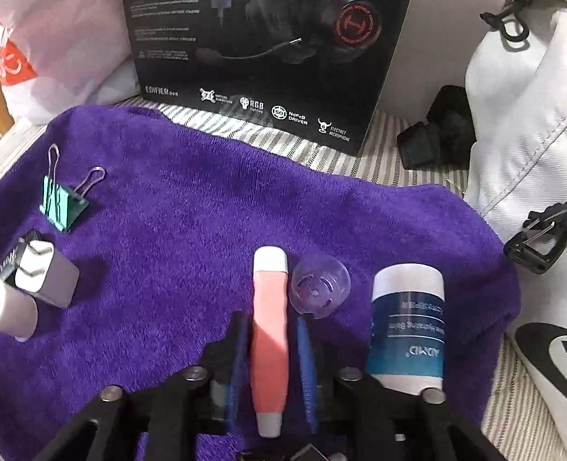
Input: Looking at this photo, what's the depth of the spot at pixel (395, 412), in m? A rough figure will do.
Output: ~0.06 m
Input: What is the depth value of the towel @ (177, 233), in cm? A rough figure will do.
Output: ~15 cm
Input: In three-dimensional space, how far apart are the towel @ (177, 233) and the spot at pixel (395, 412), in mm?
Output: ~135 mm
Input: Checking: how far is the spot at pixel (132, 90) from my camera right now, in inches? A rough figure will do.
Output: ~9 in
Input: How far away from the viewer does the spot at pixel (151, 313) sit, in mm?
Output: ~121 mm
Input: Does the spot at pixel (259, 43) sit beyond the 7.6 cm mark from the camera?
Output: yes
